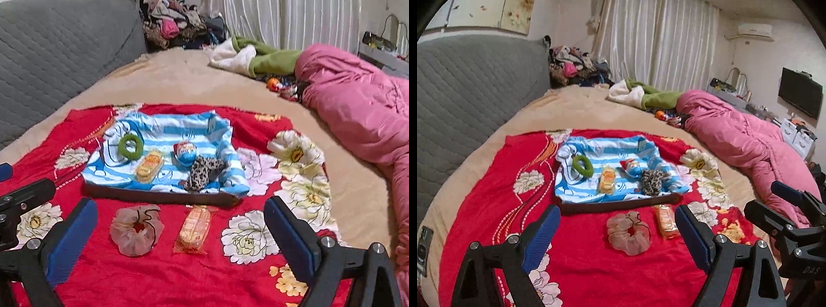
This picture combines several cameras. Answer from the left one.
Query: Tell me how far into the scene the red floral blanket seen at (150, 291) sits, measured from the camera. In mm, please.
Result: 230 mm
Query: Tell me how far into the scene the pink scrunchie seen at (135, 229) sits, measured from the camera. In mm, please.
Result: 315 mm
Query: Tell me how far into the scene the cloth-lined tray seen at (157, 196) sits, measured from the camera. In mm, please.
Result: 383 mm
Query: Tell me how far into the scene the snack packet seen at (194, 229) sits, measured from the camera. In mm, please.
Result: 306 mm
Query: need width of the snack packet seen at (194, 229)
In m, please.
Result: 0.04 m
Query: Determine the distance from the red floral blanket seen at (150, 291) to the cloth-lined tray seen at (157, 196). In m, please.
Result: 0.19 m
